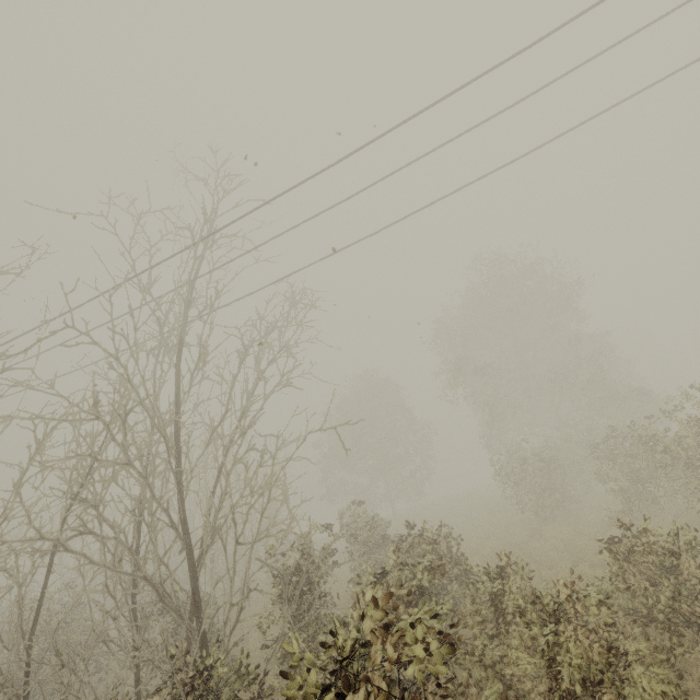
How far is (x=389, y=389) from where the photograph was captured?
3469 centimetres

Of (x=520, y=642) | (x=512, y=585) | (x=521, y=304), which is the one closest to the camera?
(x=520, y=642)

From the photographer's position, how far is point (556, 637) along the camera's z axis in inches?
183

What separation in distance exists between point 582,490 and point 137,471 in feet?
77.5

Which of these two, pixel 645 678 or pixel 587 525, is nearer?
pixel 645 678

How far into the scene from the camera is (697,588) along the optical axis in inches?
243

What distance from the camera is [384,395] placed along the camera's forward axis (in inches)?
1357

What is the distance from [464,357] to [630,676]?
2276cm

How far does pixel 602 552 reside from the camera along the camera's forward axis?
682cm

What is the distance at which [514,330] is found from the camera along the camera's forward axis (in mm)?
27391

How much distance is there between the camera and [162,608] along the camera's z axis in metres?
11.2

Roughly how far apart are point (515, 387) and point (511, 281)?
10.7m

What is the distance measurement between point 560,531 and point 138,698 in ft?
51.1

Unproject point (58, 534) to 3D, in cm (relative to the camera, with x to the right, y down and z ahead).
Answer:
(-540, 341, 648)

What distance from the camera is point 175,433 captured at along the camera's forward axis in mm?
8031

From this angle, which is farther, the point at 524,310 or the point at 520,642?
the point at 524,310

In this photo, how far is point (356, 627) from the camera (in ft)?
13.0

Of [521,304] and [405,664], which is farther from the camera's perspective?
[521,304]

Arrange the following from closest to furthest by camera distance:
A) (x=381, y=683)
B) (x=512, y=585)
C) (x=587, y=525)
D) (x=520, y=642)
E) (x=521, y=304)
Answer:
1. (x=381, y=683)
2. (x=520, y=642)
3. (x=512, y=585)
4. (x=587, y=525)
5. (x=521, y=304)

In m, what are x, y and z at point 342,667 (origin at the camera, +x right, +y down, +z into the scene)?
(-0.06, 2.83, 3.12)
